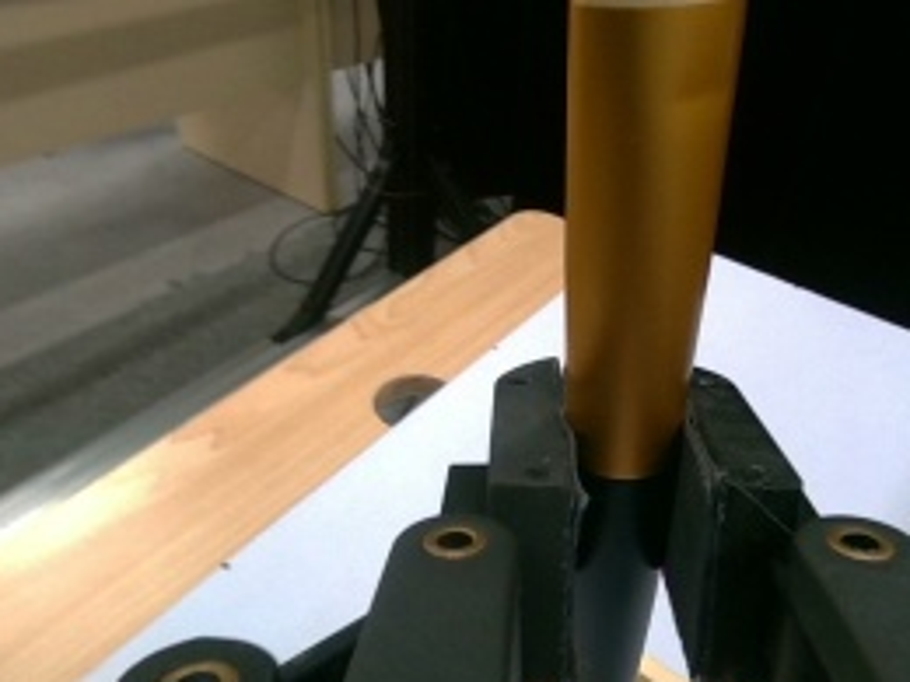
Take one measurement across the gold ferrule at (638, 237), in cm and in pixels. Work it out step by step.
Actual size ~ 1.5 cm
Edge pixels: (567, 235), (710, 240)
Size in pixels = sqrt((710 - 567)**2 + (240 - 235)**2) = 143 px
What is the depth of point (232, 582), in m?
0.317
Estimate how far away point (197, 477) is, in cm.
38.4
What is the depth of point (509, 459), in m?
0.082
